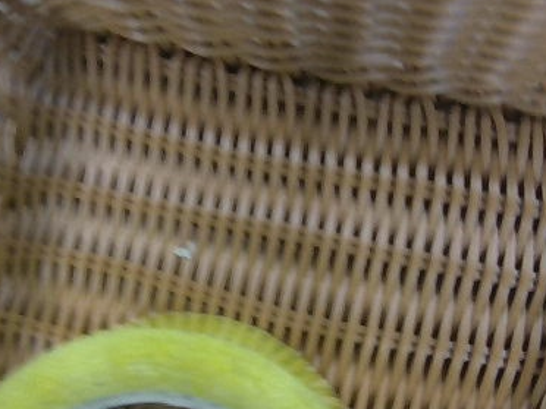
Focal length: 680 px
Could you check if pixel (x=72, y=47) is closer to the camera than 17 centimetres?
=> No
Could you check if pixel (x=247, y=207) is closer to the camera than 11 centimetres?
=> No
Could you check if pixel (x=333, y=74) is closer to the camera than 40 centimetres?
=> Yes
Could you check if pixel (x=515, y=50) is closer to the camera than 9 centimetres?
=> No
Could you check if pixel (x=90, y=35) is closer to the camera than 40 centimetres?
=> Yes
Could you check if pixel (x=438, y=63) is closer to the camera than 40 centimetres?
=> Yes
